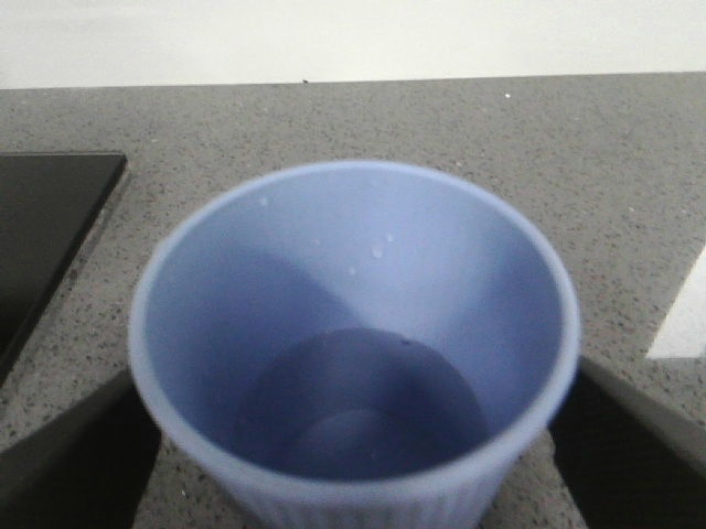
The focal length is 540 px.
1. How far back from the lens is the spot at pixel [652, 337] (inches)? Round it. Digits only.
9
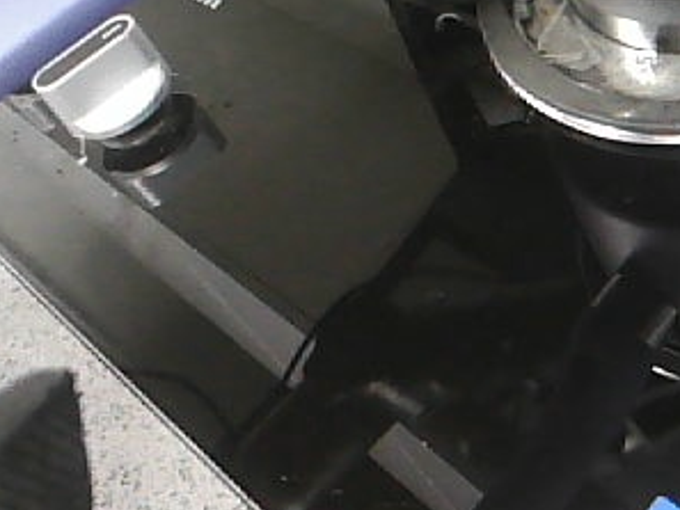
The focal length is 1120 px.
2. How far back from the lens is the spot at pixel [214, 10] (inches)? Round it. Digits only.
19
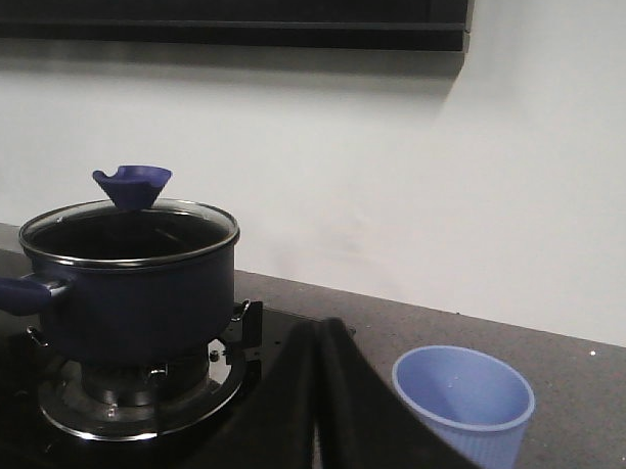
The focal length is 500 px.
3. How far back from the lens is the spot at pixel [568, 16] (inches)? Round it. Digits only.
19
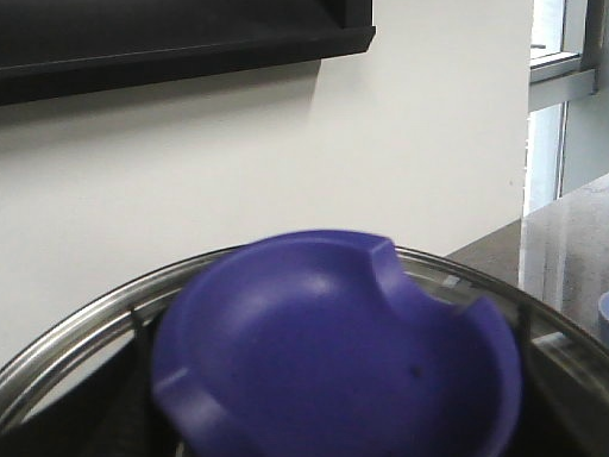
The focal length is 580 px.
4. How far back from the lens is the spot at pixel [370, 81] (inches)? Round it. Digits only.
25
